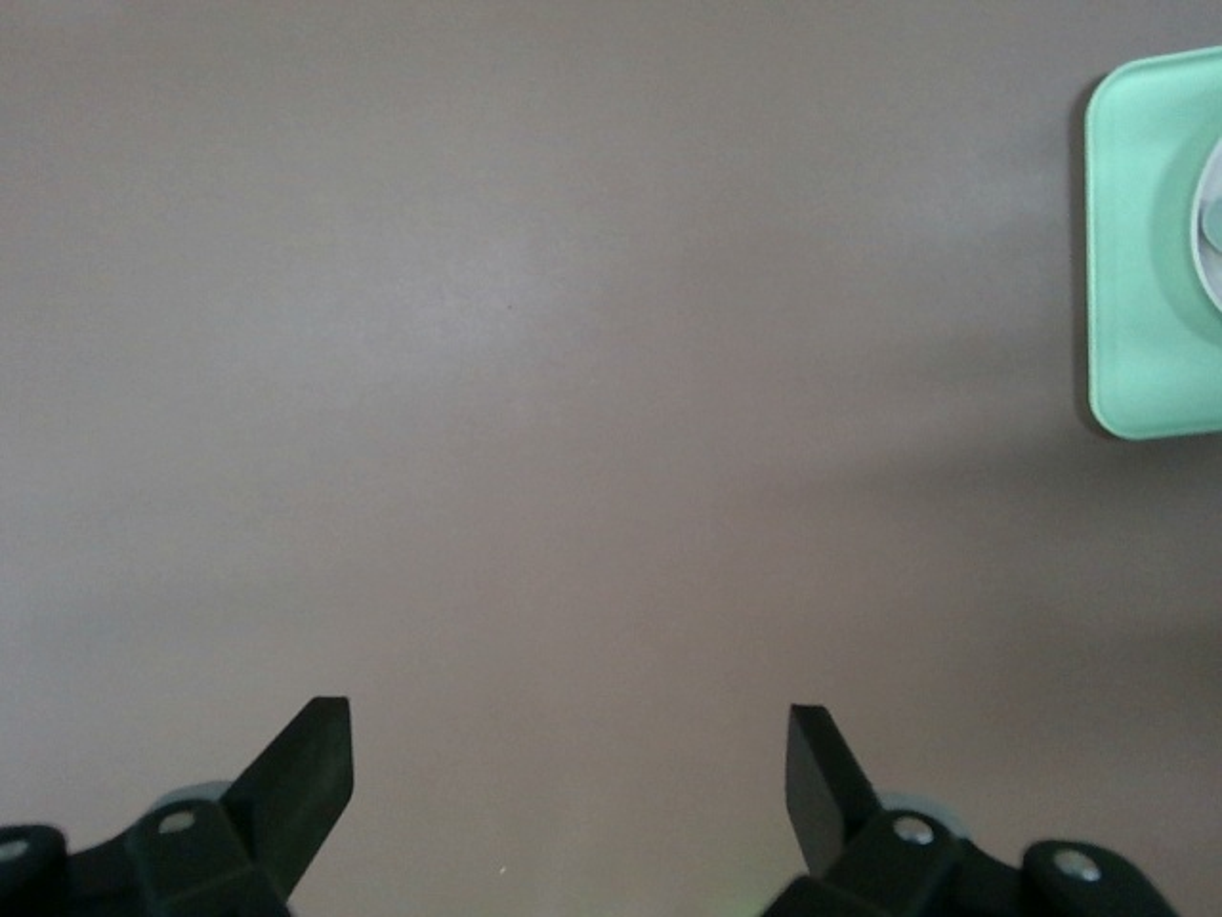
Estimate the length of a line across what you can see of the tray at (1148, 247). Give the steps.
Actual span ≈ 26.6 cm
Edge pixels: (1152, 58), (1152, 438)
Span in pixels = 438 - 58 = 380 px
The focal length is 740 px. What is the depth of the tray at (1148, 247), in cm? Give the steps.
Distance from the camera = focal length · actual span / span in pixels = 740 · 26.6 / 380 = 51.8 cm
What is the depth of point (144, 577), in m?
0.66
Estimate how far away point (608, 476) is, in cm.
60.2
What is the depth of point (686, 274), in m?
0.57
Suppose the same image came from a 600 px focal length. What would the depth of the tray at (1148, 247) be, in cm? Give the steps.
Distance from the camera = focal length · actual span / span in pixels = 600 · 26.6 / 380 = 42.0 cm
